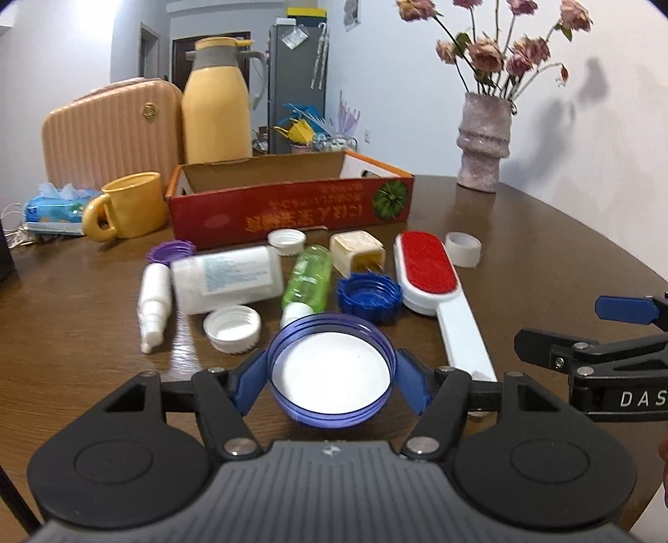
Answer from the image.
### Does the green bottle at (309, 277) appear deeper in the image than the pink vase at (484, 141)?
No.

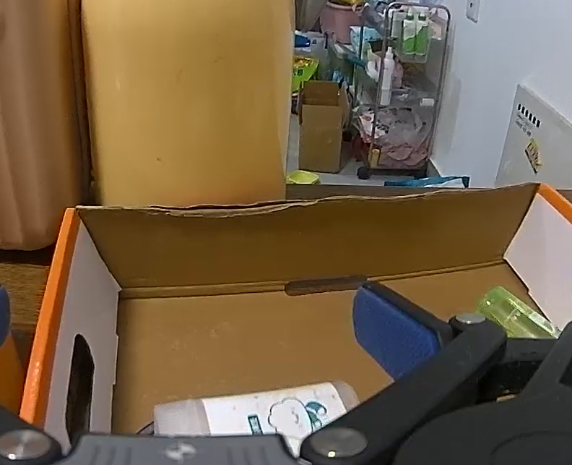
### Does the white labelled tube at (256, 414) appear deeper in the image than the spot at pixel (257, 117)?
No.

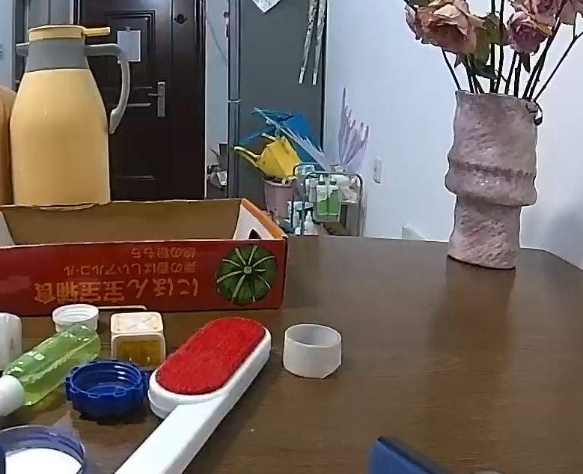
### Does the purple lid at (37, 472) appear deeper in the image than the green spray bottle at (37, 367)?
No.

